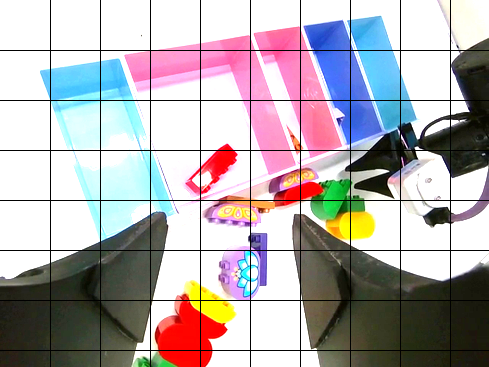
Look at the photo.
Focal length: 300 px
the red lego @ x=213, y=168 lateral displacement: Left by 25 mm
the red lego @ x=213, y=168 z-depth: 352 mm
